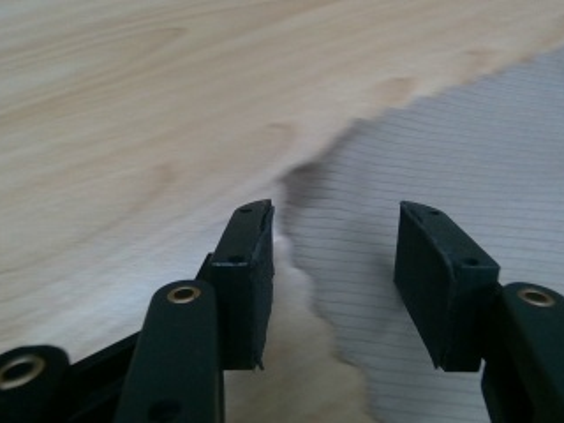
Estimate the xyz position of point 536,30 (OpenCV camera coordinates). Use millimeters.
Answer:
(106, -75, 154)

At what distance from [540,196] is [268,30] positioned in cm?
11.8

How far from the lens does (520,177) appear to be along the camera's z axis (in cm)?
12.3

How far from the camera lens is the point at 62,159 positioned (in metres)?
0.13

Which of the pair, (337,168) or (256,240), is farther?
(337,168)

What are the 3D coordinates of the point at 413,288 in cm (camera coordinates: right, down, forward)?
(3.0, 1.7, 8.6)

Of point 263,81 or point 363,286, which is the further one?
point 263,81

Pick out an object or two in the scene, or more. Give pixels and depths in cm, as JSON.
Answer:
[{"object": "cloth", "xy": [526, 177], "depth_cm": 12.3}]

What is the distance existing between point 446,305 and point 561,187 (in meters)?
0.08

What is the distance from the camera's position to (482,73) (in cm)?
14.4

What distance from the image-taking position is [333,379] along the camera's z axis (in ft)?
0.32

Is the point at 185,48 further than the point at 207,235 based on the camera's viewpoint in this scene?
Yes

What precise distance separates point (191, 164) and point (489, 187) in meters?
0.10

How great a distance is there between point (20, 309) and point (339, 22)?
0.495 feet

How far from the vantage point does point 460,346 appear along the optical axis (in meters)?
0.07

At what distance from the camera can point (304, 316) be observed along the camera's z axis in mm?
105

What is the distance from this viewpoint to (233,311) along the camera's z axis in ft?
0.24

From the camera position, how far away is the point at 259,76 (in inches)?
5.69
